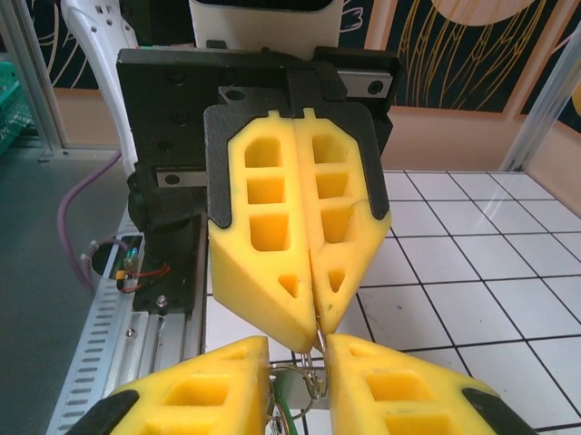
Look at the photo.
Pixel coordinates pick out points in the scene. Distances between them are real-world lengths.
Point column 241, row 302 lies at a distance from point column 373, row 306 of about 0.40m.
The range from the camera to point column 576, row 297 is 0.52m.
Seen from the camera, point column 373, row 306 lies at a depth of 0.47m.
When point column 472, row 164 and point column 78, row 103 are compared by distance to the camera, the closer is point column 78, row 103.
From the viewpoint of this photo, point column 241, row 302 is 0.10m away.
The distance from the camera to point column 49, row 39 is 0.59m.
